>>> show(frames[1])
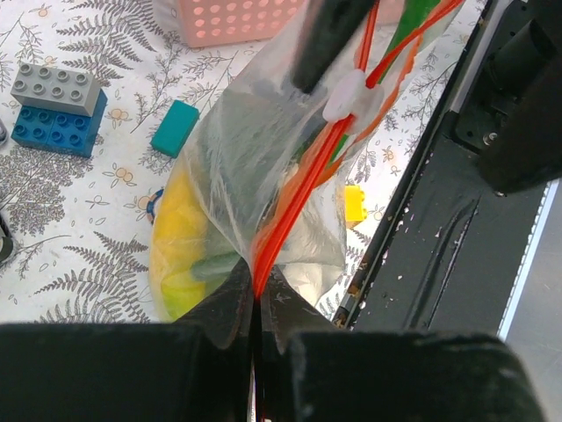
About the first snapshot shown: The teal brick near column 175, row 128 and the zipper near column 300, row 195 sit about twenty-seven centimetres from each other.
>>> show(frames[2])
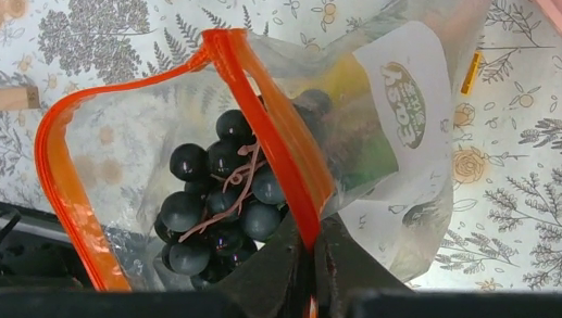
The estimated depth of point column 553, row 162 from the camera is thirty-three centimetres.
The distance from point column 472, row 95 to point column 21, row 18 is forty-nine centimetres.
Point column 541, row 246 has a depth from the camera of thirty-four centimetres.
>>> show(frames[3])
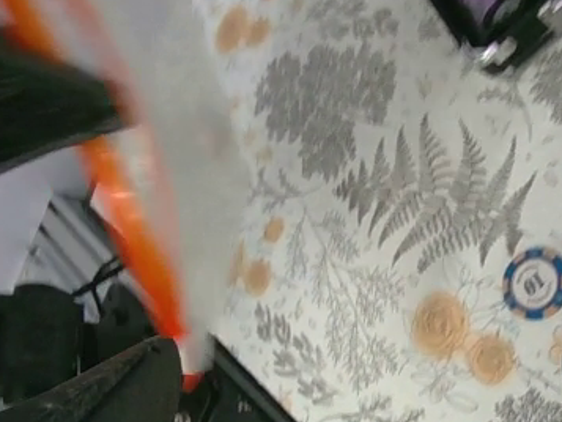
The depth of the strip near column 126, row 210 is twenty-seven centimetres.
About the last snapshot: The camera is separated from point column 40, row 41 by twenty-five centimetres.
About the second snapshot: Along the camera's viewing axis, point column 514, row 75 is thirty-three centimetres out.
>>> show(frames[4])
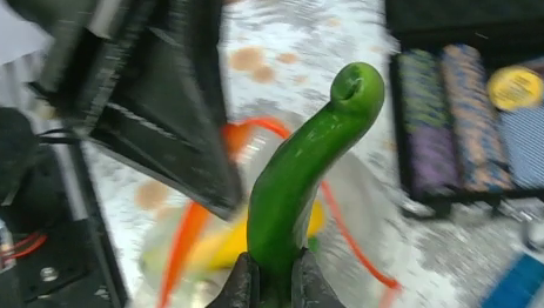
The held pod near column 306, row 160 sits twelve centimetres from the camera.
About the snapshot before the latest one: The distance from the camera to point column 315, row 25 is fifty-five centimetres.
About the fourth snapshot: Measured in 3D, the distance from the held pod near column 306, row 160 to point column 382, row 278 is thirty-five centimetres.
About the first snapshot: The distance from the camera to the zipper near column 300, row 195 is ten centimetres.
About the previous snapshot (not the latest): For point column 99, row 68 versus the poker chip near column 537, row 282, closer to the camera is point column 99, row 68.
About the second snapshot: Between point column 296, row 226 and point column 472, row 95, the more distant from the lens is point column 472, row 95.
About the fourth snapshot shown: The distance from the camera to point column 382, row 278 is forty-four centimetres.
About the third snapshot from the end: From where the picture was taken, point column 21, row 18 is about fifty-four centimetres away.
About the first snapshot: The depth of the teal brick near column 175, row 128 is thirty-four centimetres.
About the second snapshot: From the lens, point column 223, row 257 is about twenty-two centimetres away.
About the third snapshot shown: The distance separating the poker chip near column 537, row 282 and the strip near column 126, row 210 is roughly twenty-two centimetres.
